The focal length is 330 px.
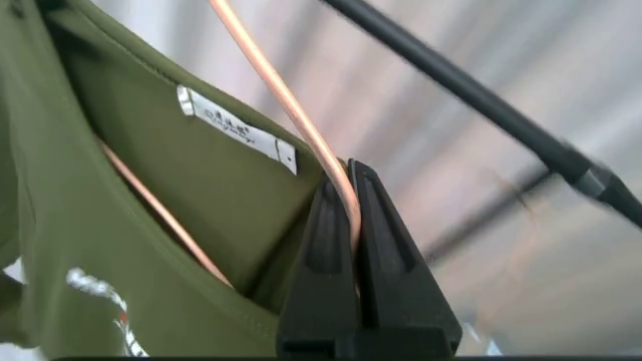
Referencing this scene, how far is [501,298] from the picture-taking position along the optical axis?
4.487 feet

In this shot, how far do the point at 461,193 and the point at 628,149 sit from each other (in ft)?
1.528

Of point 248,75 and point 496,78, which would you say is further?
point 248,75

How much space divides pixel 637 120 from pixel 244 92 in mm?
1264

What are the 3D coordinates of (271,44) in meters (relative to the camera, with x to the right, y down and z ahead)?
(-0.169, -0.491, 1.165)

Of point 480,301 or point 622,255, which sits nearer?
point 622,255

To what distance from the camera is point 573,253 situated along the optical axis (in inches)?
43.70

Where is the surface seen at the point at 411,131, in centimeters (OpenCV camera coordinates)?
(32.4, -17.1, 112.6)

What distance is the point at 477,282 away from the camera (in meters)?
1.358

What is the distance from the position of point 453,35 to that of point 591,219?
29.14 inches

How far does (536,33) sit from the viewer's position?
2.761ft

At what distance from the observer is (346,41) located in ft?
3.485

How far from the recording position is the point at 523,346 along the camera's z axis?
1.463 m

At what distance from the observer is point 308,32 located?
1090 millimetres

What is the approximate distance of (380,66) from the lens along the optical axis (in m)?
1.063

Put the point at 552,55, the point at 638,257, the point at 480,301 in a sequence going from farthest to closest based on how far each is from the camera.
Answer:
the point at 480,301, the point at 638,257, the point at 552,55

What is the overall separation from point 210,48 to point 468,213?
1.188m

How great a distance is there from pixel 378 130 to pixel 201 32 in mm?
787

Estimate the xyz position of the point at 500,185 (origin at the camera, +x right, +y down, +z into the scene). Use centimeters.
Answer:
(61.9, 1.3, 109.9)

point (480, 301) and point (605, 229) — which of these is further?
point (480, 301)

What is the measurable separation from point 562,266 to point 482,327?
540 mm

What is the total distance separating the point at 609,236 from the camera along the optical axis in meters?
1.029

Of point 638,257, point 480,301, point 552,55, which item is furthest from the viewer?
point 480,301
